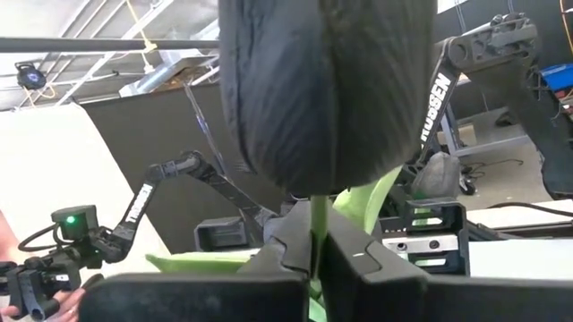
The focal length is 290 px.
Query: What distance is the point at 255,114 from the camera at? Give it in inches. Tell me briefly.
Result: 2.8 inches, roughly.
Query: Report the depth value at the point at 86,63. Give it in inches. Tell me briefly.
Result: 154.8 inches.
Query: camera to the point at 433,249 distance pls
Give it in inches. Tell me briefly.
Result: Depth: 7.7 inches.
Query: The point at 393,142 and the point at 190,107: which one is nearer to the camera? Tell me briefly.
Result: The nearer one is the point at 393,142.
Query: Quick one: depth of the point at 195,186? Give it in inches. Tell me briefly.
Result: I'd estimate 88.7 inches.
Query: Distance of the point at 439,68 from camera < 20 inches? Answer yes or no.
Result: yes
Query: Please compute the straight-line distance between the point at 195,186 and the point at 433,249. Give it in inches. Tell me briefly.
Result: 87.3 inches
